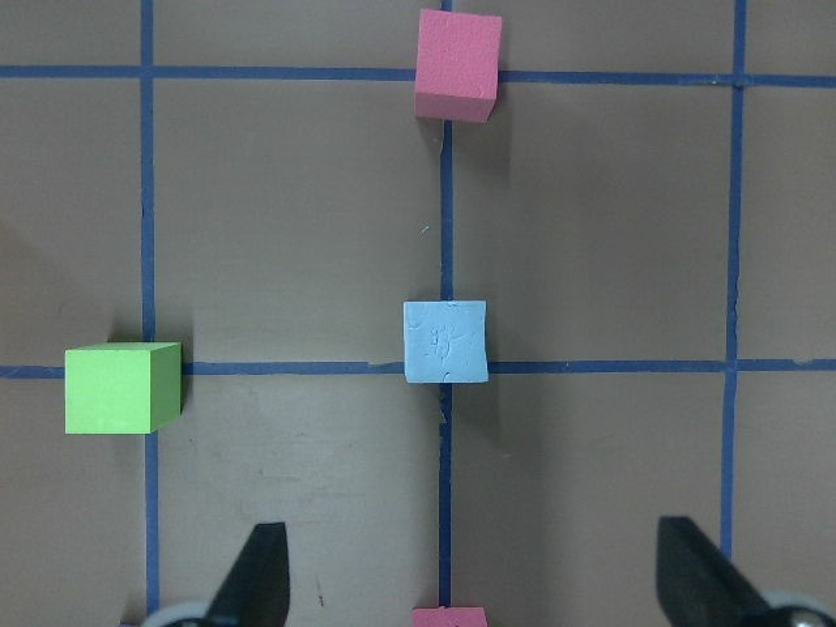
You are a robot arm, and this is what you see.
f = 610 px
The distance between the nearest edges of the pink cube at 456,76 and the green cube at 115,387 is 10.2 inches.
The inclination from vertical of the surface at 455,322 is 88°.
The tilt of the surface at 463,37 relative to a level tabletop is 1°.
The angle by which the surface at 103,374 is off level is 3°.
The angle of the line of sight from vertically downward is 3°.
